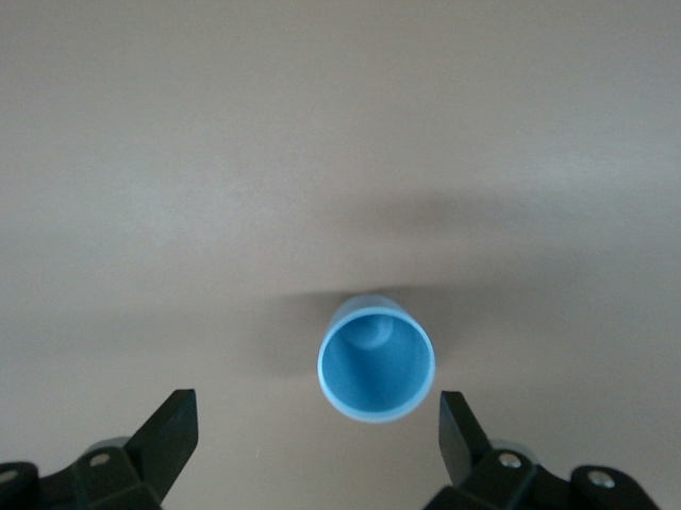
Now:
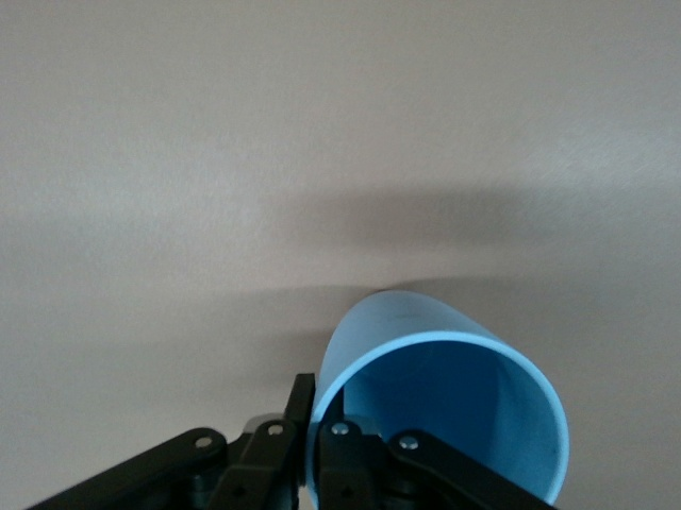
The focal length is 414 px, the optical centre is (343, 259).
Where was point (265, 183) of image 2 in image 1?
[303, 233]
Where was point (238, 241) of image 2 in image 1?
[287, 267]
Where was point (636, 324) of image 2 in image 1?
[529, 315]
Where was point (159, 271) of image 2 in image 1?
[238, 286]
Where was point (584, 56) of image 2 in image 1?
[492, 156]
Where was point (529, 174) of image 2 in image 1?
[461, 226]
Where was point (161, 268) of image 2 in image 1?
[239, 284]
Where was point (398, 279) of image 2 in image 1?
[383, 289]
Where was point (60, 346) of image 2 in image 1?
[177, 332]
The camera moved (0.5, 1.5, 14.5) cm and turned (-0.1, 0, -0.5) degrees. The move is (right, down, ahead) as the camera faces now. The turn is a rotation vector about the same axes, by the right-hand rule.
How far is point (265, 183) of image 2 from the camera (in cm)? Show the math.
In image 1: (303, 233)
Lens distortion: small
Corrected for the turn = (303, 233) rotated by (0.1, 0, 0.5) degrees = (303, 232)
Shift in y = 232 - 183 = 49 px
Pixels from centre = 232 - 259 = -27 px
Depth = (focal length * move down - pixels from centre * move ahead) / shift = (414 * 1.5 - (-27) * 14.5) / 49 = (621 - (-391.5)) / 49 = 1012.5 / 49 = 20.7 cm
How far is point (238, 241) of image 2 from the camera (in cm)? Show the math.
In image 1: (287, 267)
Lens distortion: small
Corrected for the turn = (287, 267) rotated by (0.1, 0, 0.5) degrees = (287, 266)
Shift in x = 287 - 238 = 49 px
Pixels from centre = 287 - 343 = -56 px
Depth = (focal length * move right - pixels from centre * move ahead) / shift = (414 * 0.5 - (-56) * 14.5) / 49 = (207 - (-812)) / 49 = 1019 / 49 = 20.8 cm
